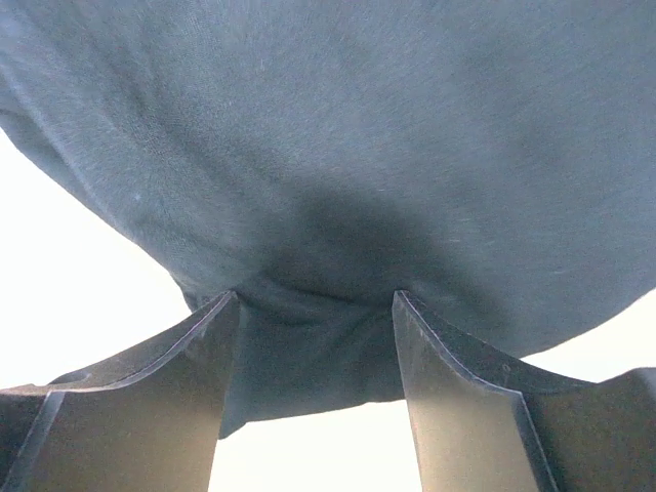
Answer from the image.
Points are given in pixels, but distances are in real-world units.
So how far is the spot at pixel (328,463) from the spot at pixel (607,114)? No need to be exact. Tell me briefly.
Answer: About 20 cm apart.
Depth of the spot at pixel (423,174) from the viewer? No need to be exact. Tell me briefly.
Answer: Depth: 14 cm.
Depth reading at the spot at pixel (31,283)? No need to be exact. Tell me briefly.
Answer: Somewhere near 22 cm.
